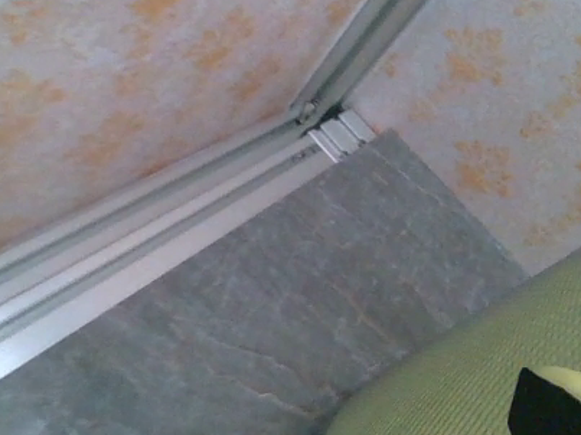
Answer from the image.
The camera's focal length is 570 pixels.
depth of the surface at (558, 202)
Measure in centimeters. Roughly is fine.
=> 47 centimetres
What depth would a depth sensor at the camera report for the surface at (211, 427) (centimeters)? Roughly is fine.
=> 31 centimetres
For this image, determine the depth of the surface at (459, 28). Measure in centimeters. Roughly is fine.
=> 46 centimetres
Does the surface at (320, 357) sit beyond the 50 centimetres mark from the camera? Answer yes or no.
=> no
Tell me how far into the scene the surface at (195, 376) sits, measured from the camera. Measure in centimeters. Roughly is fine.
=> 32 centimetres
